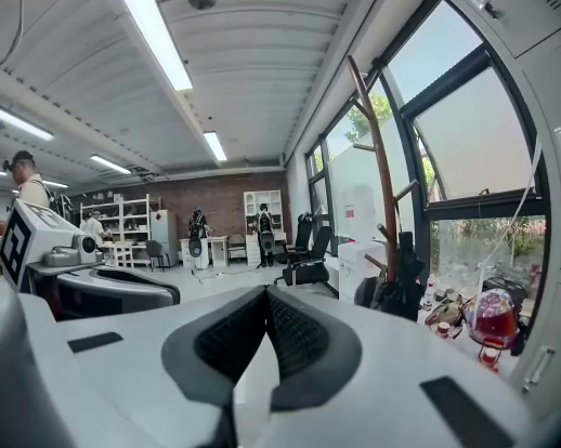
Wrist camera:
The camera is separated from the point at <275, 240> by 3.89 meters.
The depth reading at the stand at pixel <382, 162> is 0.44 meters.
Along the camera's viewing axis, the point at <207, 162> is 3.99 meters out.
